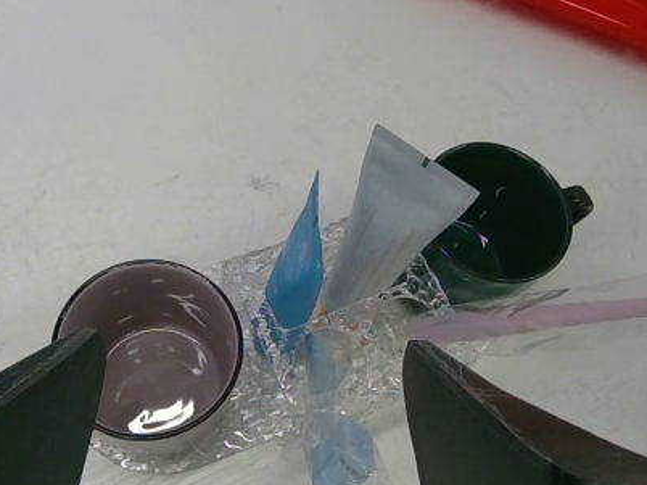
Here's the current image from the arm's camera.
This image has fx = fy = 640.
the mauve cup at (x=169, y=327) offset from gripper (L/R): 5.7 cm to the left.
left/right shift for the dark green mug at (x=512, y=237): 15.6 cm to the right.
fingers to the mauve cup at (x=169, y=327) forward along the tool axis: 13.2 cm.
